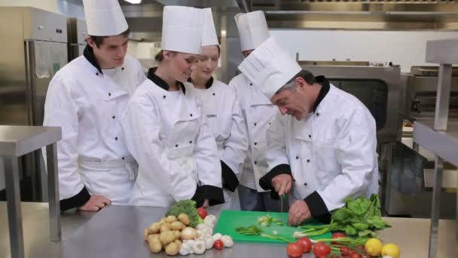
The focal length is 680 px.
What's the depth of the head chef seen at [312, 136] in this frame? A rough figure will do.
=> 10ft
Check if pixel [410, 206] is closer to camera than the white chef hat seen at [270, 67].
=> no
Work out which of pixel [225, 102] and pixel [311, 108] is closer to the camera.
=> pixel [311, 108]
